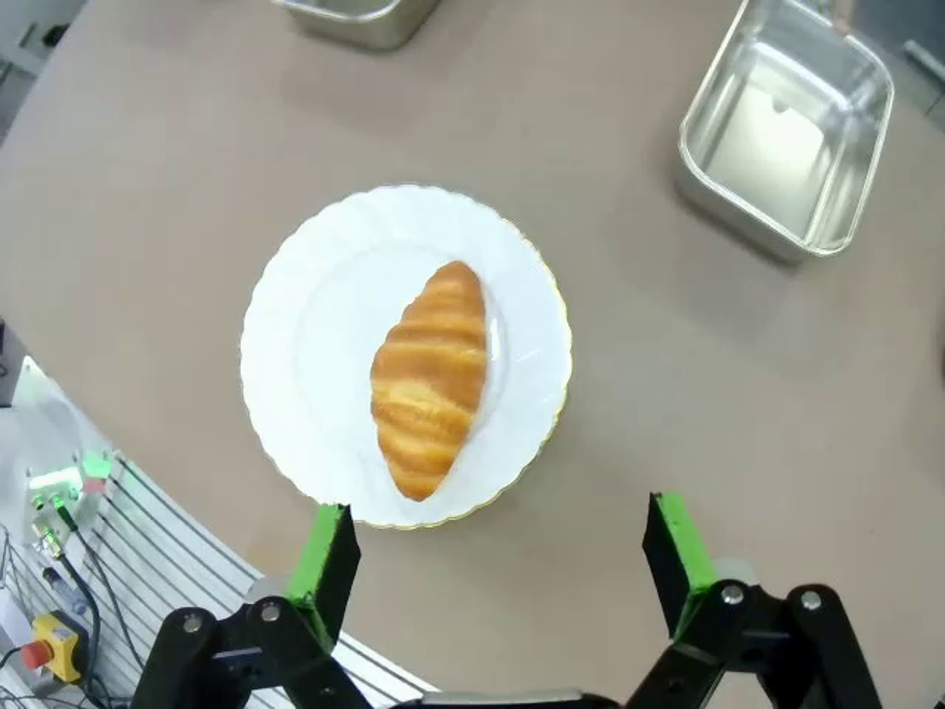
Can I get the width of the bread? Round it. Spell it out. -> Seven centimetres.
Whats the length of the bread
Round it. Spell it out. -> Thirteen centimetres.
